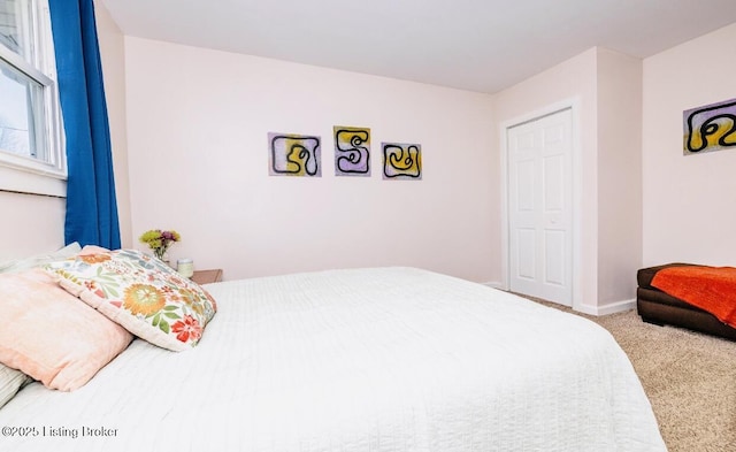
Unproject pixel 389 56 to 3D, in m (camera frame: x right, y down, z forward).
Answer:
(0.21, -1.64, 3.07)

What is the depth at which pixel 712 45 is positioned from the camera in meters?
2.74

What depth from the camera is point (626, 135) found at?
3.12m

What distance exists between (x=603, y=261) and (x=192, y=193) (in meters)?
3.86

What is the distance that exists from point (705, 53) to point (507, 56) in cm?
164

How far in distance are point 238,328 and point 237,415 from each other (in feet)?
1.59

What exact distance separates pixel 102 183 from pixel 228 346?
1.63 metres

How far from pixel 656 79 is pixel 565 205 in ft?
4.81

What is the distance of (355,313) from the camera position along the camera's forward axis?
1185 mm

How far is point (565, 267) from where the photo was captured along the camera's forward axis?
10.9ft

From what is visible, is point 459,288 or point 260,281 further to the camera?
point 260,281

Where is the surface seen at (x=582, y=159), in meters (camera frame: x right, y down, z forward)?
(2.10, -0.65, 3.09)

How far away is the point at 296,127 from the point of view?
3.13 metres

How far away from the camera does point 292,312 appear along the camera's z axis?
48.5 inches

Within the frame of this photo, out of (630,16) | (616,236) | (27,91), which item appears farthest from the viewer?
(616,236)

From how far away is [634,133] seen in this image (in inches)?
125

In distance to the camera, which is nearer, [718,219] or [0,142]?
[0,142]

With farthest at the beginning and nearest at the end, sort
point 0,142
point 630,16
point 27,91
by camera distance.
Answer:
point 630,16 → point 27,91 → point 0,142

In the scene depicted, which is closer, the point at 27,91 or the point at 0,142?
the point at 0,142

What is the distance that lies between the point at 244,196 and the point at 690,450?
3.23 metres

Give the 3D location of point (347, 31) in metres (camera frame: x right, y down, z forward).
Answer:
(-0.17, -1.62, 2.64)

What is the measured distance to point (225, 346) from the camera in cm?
90

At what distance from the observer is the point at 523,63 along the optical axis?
128 inches
